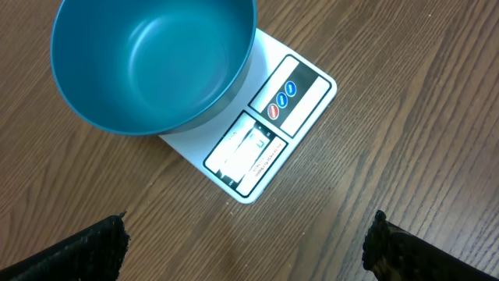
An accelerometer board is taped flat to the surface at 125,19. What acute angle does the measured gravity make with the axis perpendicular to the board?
77 deg.
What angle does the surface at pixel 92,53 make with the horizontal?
79 deg.
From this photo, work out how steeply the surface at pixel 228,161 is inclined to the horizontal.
7 deg.
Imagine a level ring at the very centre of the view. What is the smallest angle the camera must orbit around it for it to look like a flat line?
76 deg.
